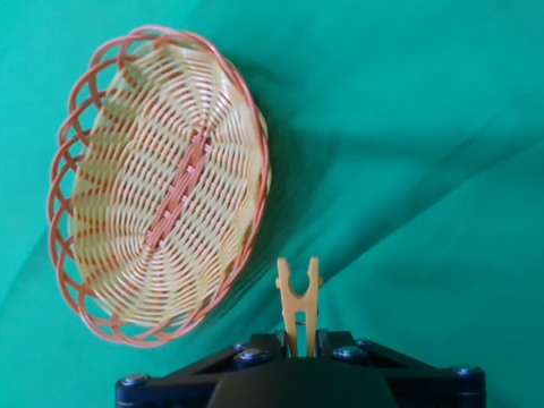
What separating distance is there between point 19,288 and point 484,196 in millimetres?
410

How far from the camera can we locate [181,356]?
0.391m

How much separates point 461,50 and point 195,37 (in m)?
0.131

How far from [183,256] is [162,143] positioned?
77mm

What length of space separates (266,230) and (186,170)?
0.066 m

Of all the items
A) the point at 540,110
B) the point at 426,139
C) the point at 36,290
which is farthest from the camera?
the point at 36,290

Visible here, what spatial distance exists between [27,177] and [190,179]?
0.172 metres

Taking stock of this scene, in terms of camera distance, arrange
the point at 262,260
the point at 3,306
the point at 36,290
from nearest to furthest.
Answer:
the point at 262,260 < the point at 36,290 < the point at 3,306

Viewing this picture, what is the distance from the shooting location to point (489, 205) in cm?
24.6

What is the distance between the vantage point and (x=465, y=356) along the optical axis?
27.4 cm

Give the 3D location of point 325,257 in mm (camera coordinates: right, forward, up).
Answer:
(32, 303, -32)

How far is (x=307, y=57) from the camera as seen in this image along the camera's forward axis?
10.83 inches

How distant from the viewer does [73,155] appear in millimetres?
360

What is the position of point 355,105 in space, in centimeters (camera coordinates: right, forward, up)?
(4.4, 26.8, 5.2)

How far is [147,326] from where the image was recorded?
0.356m

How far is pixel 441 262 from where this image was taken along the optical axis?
0.875ft

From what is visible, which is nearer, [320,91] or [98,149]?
[320,91]

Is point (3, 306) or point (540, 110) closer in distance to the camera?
point (540, 110)

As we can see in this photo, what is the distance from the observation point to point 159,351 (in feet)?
1.324

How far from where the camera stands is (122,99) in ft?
1.070

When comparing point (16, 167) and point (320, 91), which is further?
point (16, 167)

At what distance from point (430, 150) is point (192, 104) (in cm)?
14.6

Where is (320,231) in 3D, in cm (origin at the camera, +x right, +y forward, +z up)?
(2.8, 30.0, -1.6)
